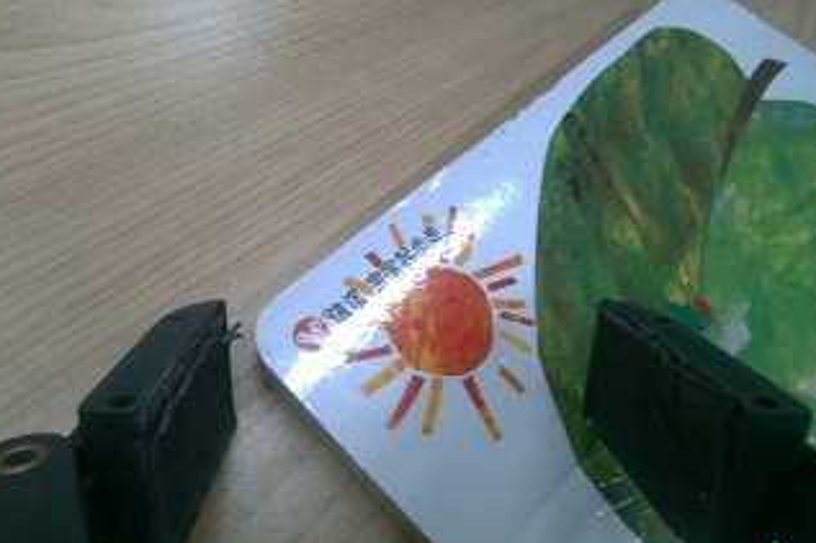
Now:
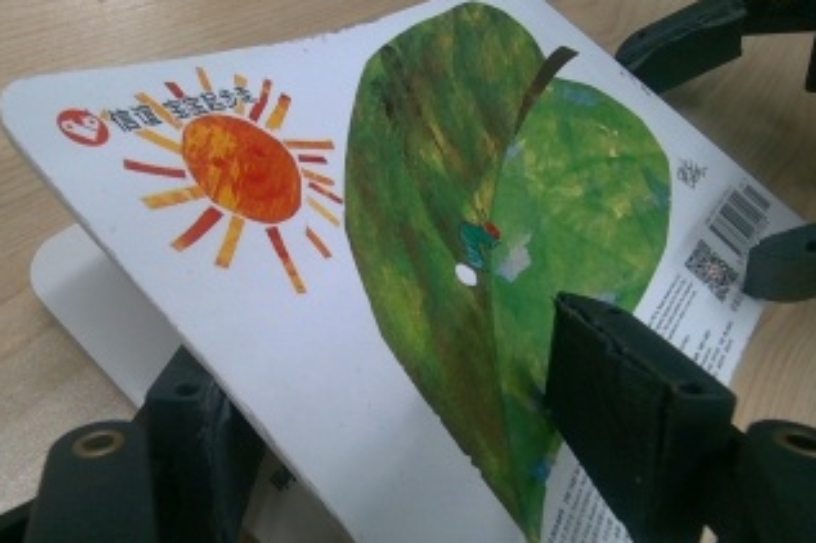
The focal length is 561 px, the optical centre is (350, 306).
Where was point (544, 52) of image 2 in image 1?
[746, 72]
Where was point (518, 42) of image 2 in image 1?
[714, 65]
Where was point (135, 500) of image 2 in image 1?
on the gripper
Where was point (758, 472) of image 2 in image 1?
on the gripper
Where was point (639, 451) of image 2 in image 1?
on the gripper
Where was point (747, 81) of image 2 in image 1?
out of view
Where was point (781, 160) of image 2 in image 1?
out of view
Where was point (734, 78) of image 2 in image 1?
out of view
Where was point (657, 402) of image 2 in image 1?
on the gripper
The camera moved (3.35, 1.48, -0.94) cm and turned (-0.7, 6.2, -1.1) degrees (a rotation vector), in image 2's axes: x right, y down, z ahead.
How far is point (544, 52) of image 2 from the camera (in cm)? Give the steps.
In image 1: (746, 72)
Lens distortion: small
Corrected for the turn = (746, 72) rotated by (0.7, -6.2, 1.1) degrees = (667, 86)
Disparity in x = 667 − 544 = 123 px
Pixels from centre = 667 − 350 = 317 px
Depth = (focal length × move right − pixels from centre × move ahead) / disparity = (561 × 3.35 − 317 × (-0.94)) / 123 = (1879.35 − (-297.98)) / 123 = 2177.33 / 123 = 17.7 cm
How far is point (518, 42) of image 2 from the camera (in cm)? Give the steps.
In image 1: (714, 65)
Lens distortion: small
Corrected for the turn = (714, 65) rotated by (0.7, -6.2, 1.1) degrees = (639, 78)
Disparity in x = 639 − 518 = 121 px
Pixels from centre = 639 − 350 = 289 px
Depth = (focal length × move right − pixels from centre × move ahead) / disparity = (561 × 3.35 − 289 × (-0.94)) / 121 = (1879.35 − (-271.66)) / 121 = 2151.01 / 121 = 17.8 cm
